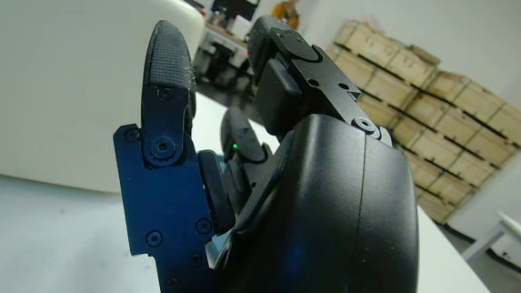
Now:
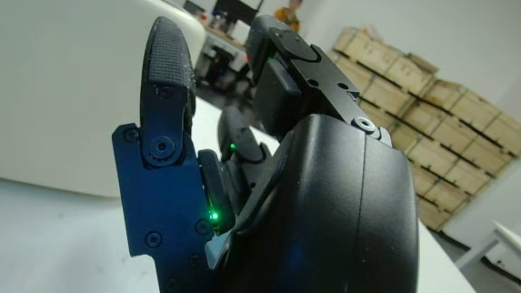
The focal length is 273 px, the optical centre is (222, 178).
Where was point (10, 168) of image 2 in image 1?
[10, 165]
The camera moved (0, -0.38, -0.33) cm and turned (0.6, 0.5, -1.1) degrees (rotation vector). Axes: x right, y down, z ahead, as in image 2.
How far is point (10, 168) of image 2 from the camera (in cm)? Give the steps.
Same point in image 1: (10, 165)
Lens distortion: small
Without the rotation = (10, 165) rotated by (-0.6, -0.5, 1.1) degrees = (7, 164)
Shift in y = 164 − 168 = -4 px, too small to triangulate
Depth ≈ 20.4 cm
